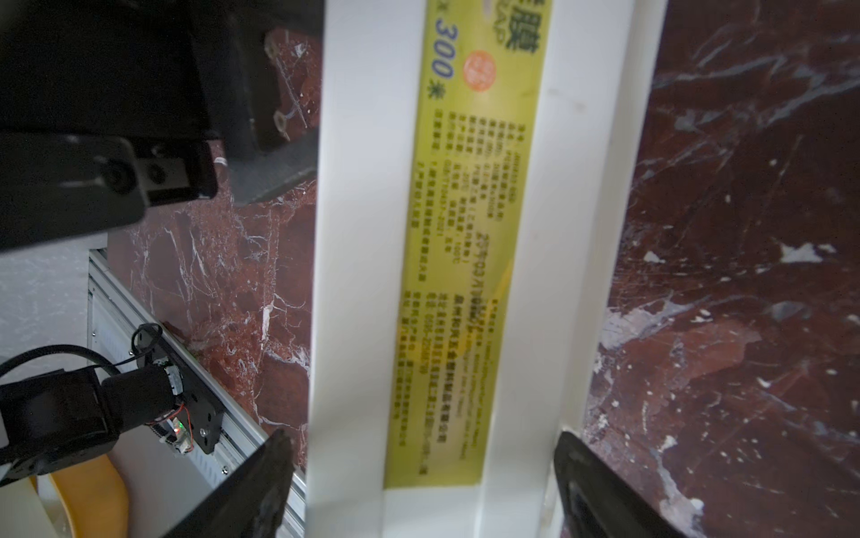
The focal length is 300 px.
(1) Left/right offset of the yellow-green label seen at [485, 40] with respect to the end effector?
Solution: right 0.5 inches
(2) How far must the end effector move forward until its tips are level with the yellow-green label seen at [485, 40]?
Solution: approx. 0.8 inches
